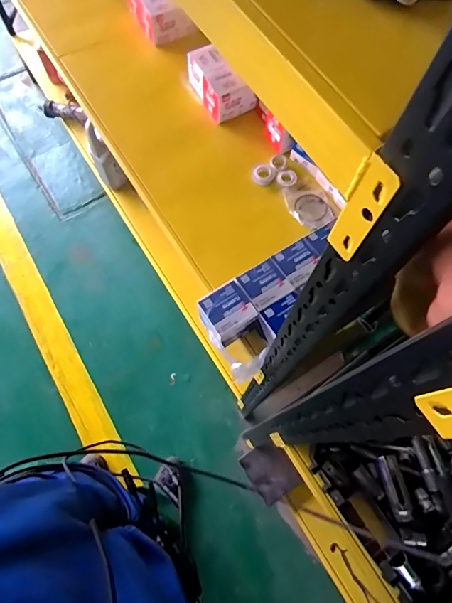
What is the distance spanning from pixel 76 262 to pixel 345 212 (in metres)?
1.519

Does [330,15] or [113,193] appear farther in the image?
[113,193]

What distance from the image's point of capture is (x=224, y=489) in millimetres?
1378

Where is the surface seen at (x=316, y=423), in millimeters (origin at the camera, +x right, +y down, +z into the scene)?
(94, 127, 423)

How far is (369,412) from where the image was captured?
0.937 ft

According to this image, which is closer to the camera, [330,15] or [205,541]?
[330,15]

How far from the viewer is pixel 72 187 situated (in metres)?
1.762

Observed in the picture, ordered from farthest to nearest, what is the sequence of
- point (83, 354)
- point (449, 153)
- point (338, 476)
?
point (83, 354), point (338, 476), point (449, 153)

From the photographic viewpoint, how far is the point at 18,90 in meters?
1.900

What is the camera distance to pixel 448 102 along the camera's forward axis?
17.7 centimetres

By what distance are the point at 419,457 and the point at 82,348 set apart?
1.210m

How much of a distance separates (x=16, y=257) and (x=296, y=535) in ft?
4.719

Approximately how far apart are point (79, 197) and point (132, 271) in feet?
1.406

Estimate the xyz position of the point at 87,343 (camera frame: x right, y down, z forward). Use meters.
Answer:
(-0.517, 0.158, 1.517)

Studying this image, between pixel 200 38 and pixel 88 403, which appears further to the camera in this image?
pixel 88 403

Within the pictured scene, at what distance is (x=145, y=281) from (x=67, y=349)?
39.2 centimetres

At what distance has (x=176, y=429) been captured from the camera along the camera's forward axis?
1.397 meters

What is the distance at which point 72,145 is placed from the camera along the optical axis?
5.850 ft

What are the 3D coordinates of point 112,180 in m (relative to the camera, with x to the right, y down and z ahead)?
(-0.405, -0.433, 1.448)

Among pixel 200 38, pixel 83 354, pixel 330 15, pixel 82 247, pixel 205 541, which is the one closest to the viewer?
pixel 330 15

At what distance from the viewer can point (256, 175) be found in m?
0.915

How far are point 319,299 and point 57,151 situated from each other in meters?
1.757

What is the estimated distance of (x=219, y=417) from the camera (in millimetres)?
1422
